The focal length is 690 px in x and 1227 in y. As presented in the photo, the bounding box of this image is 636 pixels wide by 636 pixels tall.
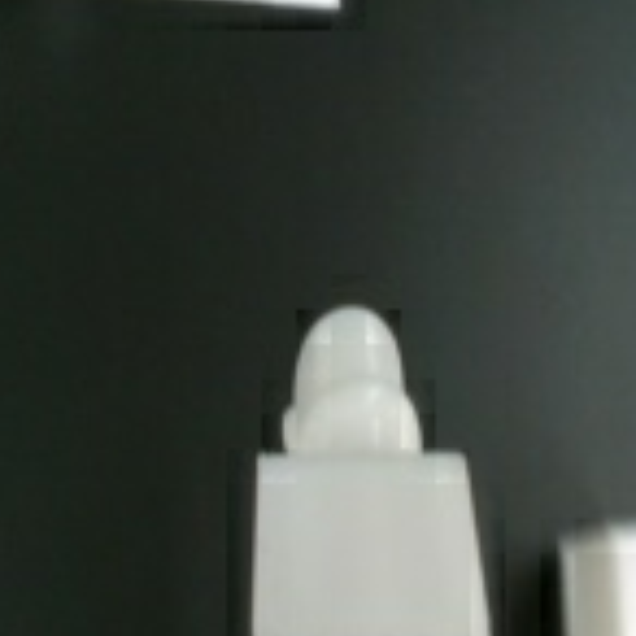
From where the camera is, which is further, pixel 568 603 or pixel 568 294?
pixel 568 294

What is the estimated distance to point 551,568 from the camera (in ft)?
0.654

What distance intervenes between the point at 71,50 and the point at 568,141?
0.157m

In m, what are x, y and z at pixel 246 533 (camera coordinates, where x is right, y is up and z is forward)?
(-0.020, -0.034, 0.194)

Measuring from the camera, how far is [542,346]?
0.690 feet

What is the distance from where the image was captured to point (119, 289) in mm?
203

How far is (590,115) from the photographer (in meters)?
0.225

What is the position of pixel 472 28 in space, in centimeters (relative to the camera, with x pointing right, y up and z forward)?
(5.1, 5.3, 22.7)

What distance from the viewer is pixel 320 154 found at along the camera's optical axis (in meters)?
0.215

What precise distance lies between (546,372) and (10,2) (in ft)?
0.575

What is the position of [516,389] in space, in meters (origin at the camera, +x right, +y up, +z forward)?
(0.060, -0.012, 0.207)

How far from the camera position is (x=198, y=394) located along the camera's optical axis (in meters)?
0.200

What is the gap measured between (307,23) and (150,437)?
88 millimetres

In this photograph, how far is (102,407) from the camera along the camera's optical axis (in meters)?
0.197

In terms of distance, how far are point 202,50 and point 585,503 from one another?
14.1 centimetres

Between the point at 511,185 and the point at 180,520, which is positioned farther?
the point at 511,185

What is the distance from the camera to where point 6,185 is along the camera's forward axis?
0.206 meters

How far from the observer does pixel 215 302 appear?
205 millimetres

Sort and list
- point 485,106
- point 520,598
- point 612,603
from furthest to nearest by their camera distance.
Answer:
point 485,106, point 520,598, point 612,603

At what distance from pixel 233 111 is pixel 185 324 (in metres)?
0.041

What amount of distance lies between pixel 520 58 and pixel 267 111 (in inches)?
3.28

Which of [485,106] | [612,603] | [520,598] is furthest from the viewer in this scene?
[485,106]

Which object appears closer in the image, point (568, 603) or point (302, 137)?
point (568, 603)
